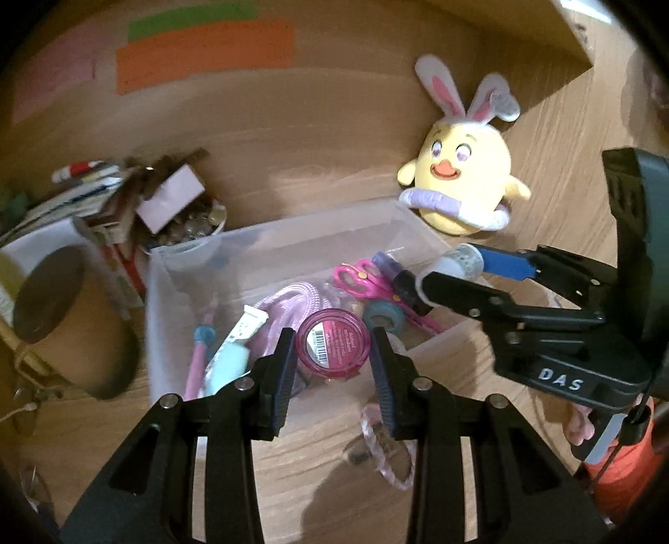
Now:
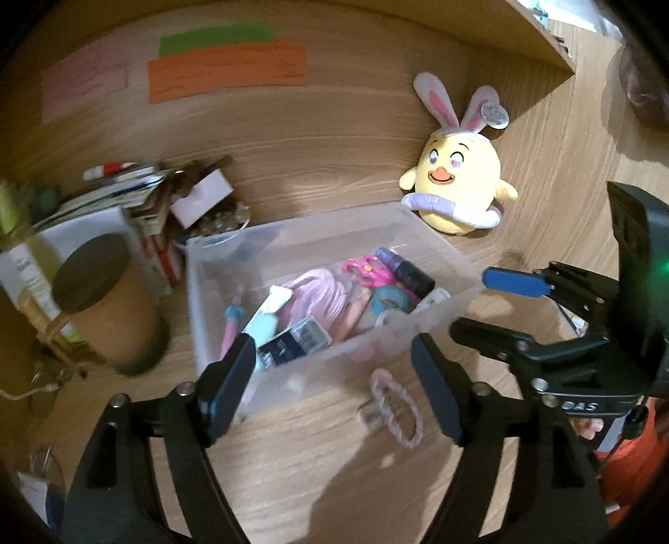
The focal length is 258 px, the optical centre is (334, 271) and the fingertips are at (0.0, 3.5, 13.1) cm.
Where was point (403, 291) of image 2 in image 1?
[399, 306]
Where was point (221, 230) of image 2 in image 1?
[192, 235]
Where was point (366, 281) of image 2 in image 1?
[359, 291]
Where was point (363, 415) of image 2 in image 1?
[351, 455]
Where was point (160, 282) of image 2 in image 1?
[129, 294]
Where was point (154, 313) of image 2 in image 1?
[119, 332]
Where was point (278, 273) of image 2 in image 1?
[259, 281]
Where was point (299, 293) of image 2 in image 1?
[279, 311]
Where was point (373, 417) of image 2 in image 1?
[363, 457]
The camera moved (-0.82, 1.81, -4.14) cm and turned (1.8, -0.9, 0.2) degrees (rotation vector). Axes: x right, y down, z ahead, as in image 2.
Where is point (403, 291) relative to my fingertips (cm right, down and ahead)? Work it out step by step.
In image 1: (399, 306)
Lens distortion: small
Without the rotation = (399, 306) rotated by (-1.8, 0.9, -0.2) degrees = (404, 314)
Shift in y = 314 - 291 = 23 px
Pixels from centre = 314 - 271 = 43 px
Depth = (focal length × move down - pixels from centre × move ahead) / shift = (258 × 1.81 - 43 × (-4.14)) / 23 = (466.98 - (-178.02)) / 23 = 645 / 23 = 28.0 cm
Right of the camera ≈ 7.7 cm
Down from the camera ≈ 2.3 cm
Offset = (right, down, depth) - fingertips = (7.7, 2.3, 28.0) - (0.0, 3.5, 13.1) = (7.7, -1.2, 14.9) cm
Would closing now pinch that exact spot? no
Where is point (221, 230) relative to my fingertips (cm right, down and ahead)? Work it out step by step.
In image 1: (192, 235)
Lens distortion: too large to triangulate
Depth ≈ 27.2 cm
Right of the camera ≈ -12.9 cm
Down from the camera ≈ -4.7 cm
Offset = (right, down, depth) - fingertips = (-12.9, -4.7, 27.2) - (0.0, 3.5, 13.1) = (-12.9, -8.2, 14.1) cm
Would closing now pinch that exact spot? no
